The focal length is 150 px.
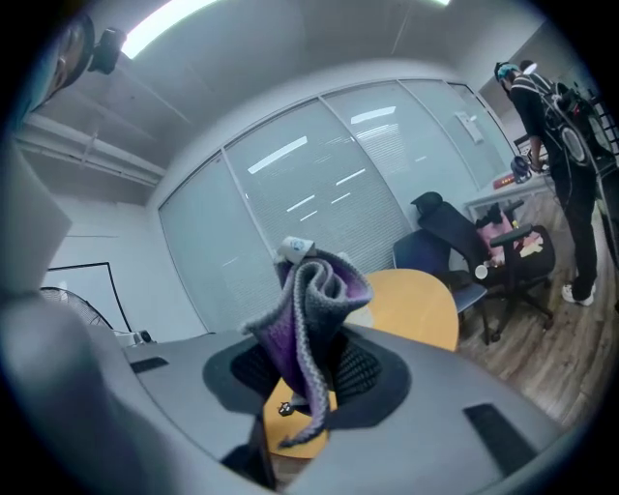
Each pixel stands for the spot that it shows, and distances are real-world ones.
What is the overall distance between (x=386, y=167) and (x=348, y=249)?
2.568ft

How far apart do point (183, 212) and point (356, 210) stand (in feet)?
5.542

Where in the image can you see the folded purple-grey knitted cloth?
[312,325]

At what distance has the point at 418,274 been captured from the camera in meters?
0.584

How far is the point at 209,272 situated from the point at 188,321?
0.585m

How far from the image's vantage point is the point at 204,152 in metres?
1.179

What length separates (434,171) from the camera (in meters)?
1.050

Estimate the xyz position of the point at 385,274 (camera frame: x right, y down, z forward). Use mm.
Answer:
(434, 156, 797)

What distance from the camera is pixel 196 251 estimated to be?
3.944ft

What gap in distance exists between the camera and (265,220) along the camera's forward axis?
45.32 inches

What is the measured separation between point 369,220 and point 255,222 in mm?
920

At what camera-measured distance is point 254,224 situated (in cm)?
115.3

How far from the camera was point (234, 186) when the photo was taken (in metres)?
1.165

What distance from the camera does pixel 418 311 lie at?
0.381 meters

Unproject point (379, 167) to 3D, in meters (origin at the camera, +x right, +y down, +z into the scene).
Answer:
(0.575, -0.675, 1.077)
